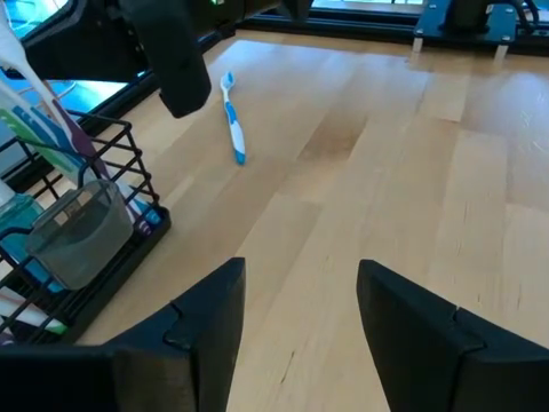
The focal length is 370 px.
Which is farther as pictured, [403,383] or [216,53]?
[216,53]

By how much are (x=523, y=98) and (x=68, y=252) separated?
0.48 meters

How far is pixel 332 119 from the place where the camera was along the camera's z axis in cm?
42.5

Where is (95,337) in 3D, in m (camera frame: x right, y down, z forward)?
(-0.125, 0.091, 0.253)

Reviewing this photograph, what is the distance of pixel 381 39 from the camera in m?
0.56

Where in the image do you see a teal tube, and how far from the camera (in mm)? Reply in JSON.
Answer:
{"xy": [9, 218], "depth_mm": 227}

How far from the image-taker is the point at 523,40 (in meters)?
0.49

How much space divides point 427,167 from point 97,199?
287mm

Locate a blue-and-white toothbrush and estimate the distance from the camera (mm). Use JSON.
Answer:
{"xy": [235, 124], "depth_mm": 416}

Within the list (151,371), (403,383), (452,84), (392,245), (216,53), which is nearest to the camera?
(151,371)

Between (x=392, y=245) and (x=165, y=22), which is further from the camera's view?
(x=392, y=245)

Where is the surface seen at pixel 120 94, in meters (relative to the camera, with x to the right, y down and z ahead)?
(-0.198, -0.144, 0.472)

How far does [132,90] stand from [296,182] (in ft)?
0.90

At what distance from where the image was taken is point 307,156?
0.38 metres

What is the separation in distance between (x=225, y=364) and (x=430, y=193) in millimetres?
293

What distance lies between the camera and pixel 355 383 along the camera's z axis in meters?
0.22

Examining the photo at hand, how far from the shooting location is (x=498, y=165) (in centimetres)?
35.0

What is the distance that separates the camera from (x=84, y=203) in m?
0.22

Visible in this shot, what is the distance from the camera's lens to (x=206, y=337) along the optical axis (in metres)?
0.06
